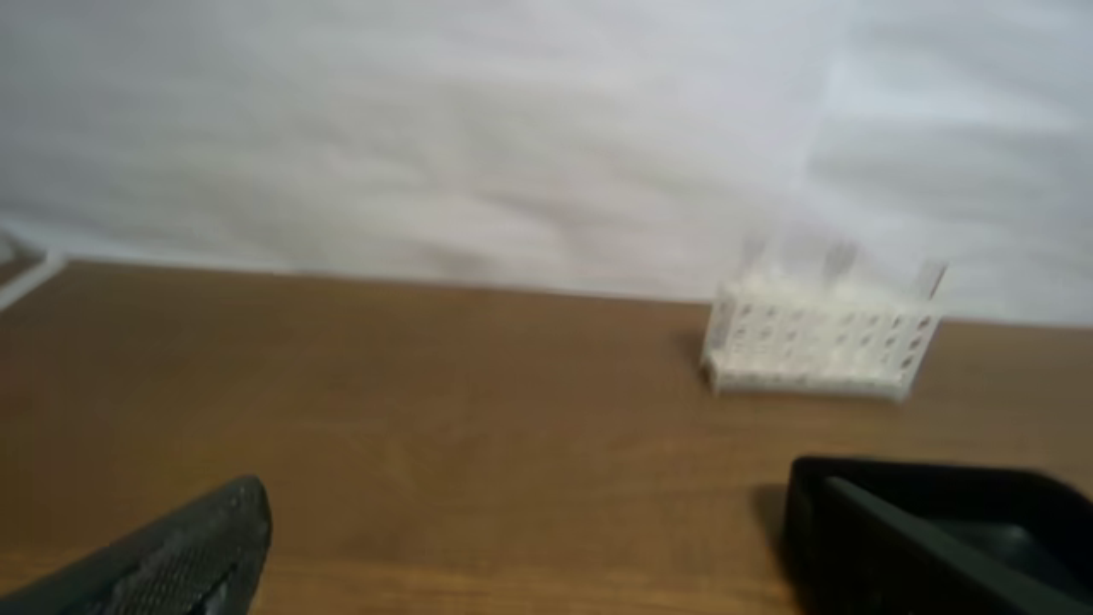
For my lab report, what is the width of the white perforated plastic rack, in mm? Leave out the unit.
93
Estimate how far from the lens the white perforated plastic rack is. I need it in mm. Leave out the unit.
464
